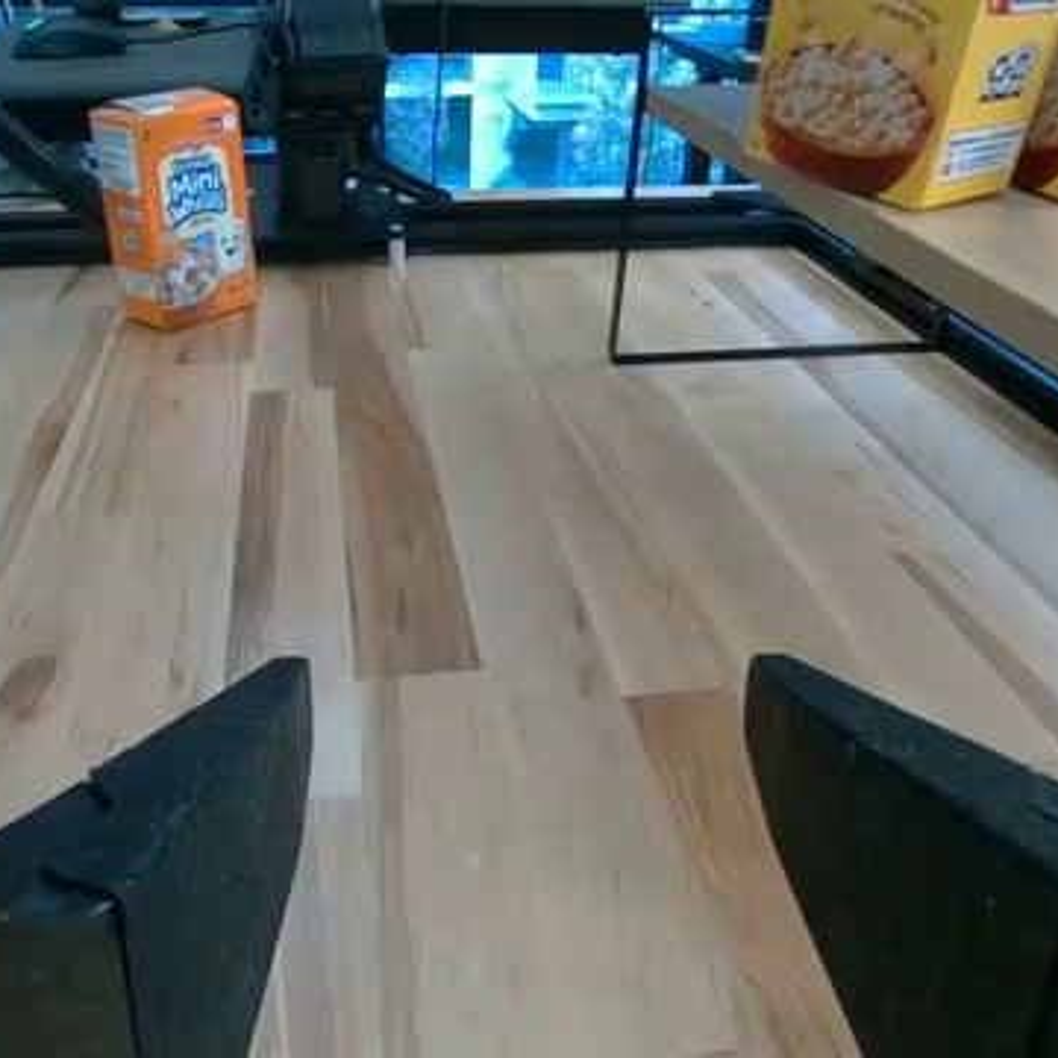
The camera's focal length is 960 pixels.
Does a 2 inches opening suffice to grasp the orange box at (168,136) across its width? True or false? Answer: false
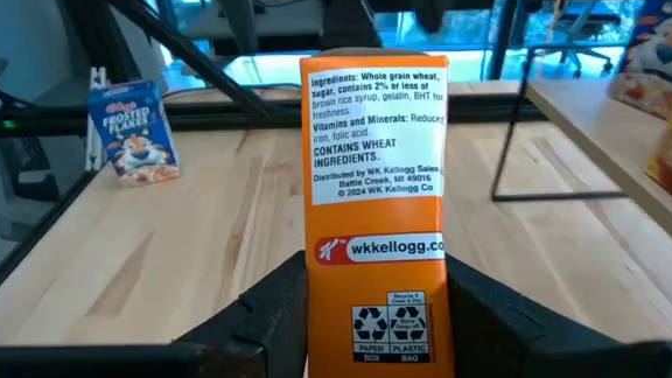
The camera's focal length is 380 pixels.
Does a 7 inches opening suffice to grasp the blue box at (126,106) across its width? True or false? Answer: true
